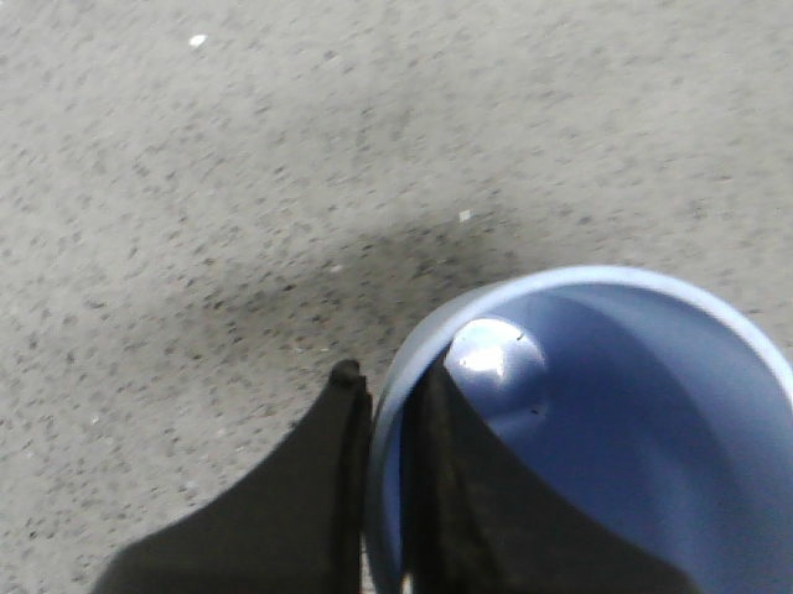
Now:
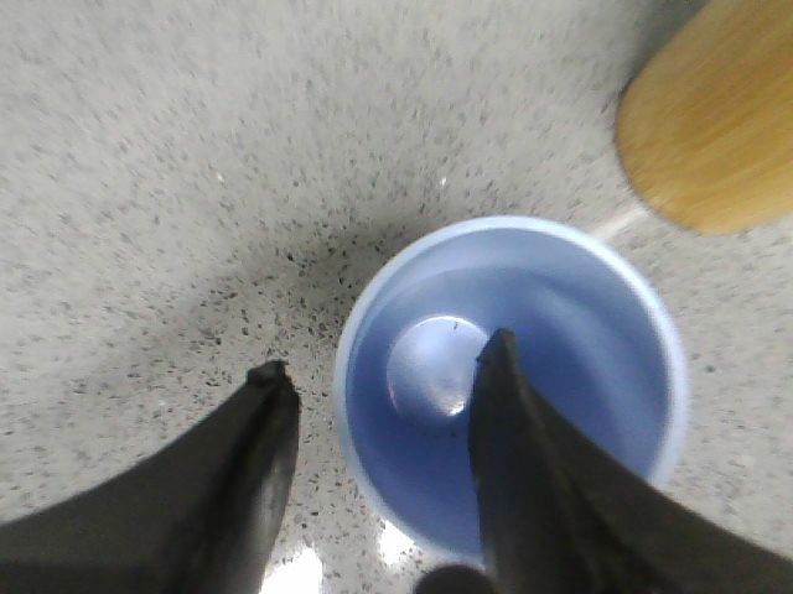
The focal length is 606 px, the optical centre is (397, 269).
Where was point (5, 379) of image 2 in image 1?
[497, 182]
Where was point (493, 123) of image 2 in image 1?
out of view
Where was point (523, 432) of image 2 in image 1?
on the gripper
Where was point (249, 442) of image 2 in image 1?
on the gripper
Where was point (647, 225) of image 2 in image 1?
out of view
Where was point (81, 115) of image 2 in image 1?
out of view
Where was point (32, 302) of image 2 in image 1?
[540, 120]
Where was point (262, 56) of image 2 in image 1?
out of view
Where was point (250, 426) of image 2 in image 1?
on the gripper
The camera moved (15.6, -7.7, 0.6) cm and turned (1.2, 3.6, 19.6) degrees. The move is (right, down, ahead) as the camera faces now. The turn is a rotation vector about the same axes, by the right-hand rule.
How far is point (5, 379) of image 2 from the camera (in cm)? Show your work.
Same point in image 1: (497, 182)
Lens distortion: small
Corrected for the turn = (497, 182) rotated by (-1.2, -3.6, -19.6) degrees = (426, 173)
Disparity in x = 426 - 5 = 421 px
Pixels from centre = 426 - 397 = 29 px
Depth = (focal length * move right - pixels from centre * move ahead) / disparity = (606 * 15.6 - 29 * 0.6) / 421 = (9453.6 - 17.4) / 421 = 9436.2 / 421 = 22.4 cm
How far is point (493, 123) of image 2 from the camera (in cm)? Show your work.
Same point in image 1: out of view, so can't triangulate
Depth by eye: about 25.4 cm
